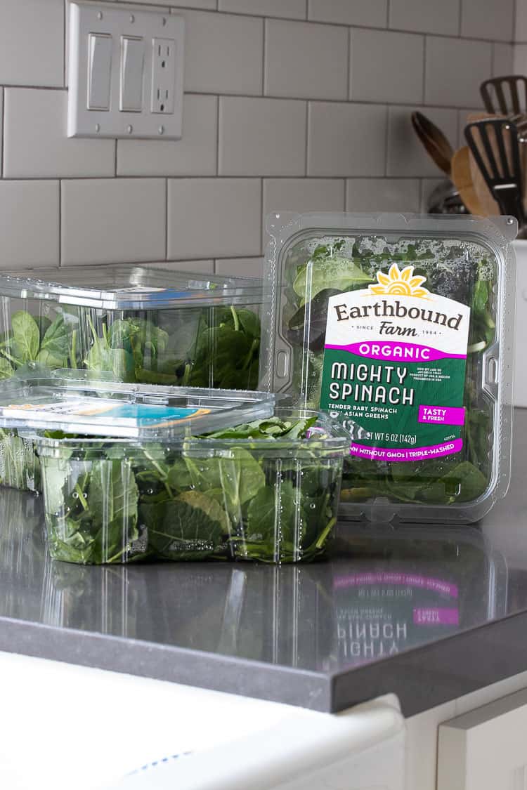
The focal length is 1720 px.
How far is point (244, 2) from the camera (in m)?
1.599
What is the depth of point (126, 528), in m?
1.007
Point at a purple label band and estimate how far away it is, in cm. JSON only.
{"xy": [397, 352], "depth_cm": 108.2}
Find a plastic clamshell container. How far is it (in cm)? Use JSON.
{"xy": [398, 352], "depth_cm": 108.2}
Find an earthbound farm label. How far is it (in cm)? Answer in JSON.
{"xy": [398, 367], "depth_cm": 108.3}
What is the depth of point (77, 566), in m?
1.013
